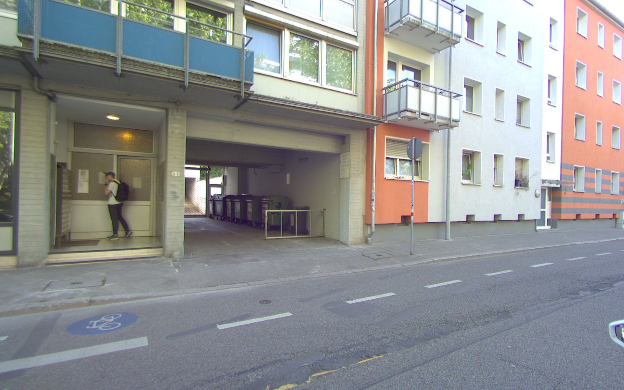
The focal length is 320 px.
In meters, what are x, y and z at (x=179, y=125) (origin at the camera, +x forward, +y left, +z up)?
(7.52, 3.17, 1.62)

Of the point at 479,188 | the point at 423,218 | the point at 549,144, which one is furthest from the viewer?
the point at 549,144

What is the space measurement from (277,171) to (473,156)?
8.58m

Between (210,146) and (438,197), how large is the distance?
9106 millimetres

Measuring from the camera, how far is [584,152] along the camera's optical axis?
18.3 m

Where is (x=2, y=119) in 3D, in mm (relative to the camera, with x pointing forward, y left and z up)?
(6961, 6779, 1627)

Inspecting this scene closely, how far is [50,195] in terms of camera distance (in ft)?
22.3

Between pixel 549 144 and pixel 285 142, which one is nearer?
pixel 285 142

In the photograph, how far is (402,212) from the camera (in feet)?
36.2

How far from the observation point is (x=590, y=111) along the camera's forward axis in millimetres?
18627

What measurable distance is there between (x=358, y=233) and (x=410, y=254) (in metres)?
2.04

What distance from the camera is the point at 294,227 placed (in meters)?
11.1

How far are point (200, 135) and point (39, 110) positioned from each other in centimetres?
316

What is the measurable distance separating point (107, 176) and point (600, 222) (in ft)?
85.8

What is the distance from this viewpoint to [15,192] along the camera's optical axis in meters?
6.12

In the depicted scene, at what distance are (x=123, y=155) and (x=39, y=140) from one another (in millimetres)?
2962

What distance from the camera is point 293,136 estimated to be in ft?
31.8

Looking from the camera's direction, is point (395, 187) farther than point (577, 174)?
No

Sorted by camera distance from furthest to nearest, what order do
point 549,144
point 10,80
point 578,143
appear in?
1. point 578,143
2. point 549,144
3. point 10,80

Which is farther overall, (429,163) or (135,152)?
(429,163)

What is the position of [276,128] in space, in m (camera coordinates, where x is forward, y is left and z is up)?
(9.36, 1.12, 1.92)

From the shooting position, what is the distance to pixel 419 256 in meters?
8.51

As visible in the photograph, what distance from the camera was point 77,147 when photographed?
28.0 feet
